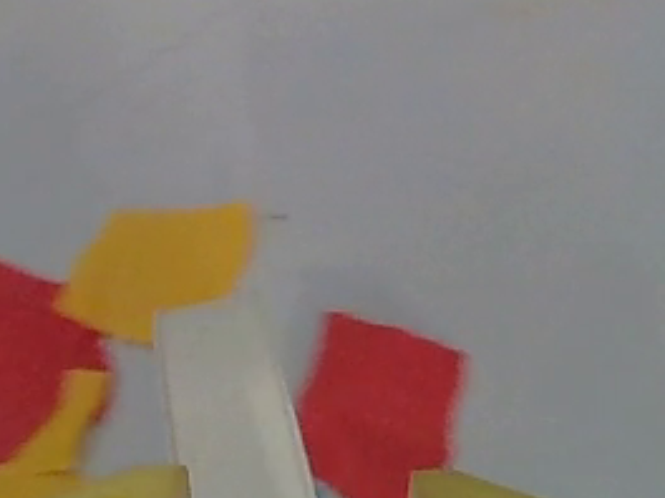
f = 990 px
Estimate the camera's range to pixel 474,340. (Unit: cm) 35.8cm
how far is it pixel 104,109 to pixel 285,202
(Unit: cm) 9.5cm
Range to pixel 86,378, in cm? 35.1cm
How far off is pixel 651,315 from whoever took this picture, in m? 0.362m
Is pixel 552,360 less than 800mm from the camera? yes
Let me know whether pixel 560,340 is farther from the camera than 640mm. no
